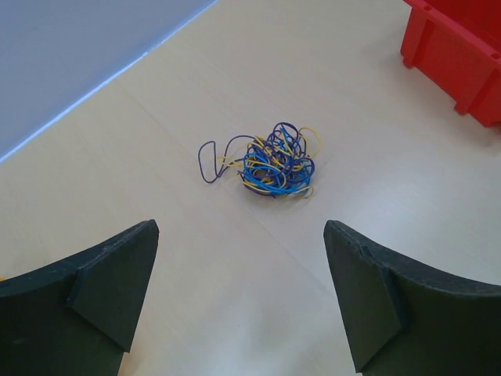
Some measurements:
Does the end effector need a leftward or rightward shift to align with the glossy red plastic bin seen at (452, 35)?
right

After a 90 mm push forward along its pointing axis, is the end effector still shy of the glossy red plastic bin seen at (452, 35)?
yes

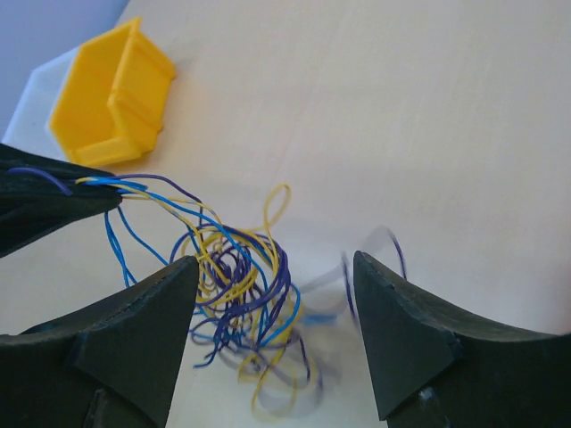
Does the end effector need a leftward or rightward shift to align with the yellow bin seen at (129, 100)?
left

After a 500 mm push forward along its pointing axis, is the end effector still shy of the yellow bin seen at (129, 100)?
no

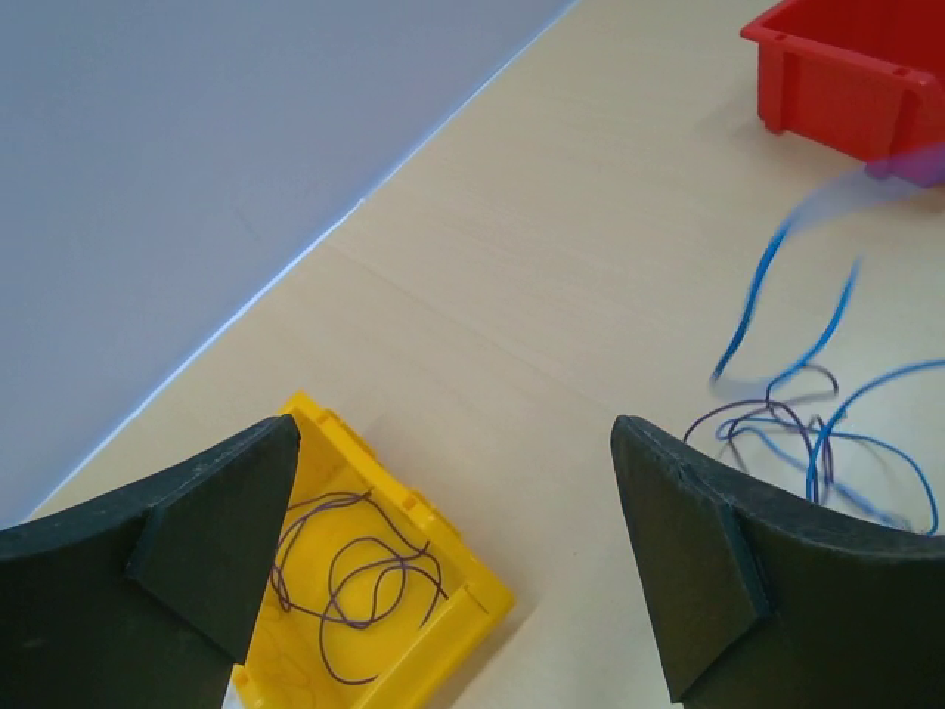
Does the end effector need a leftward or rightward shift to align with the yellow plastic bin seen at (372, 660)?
left

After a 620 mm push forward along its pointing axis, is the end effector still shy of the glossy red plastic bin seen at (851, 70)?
no

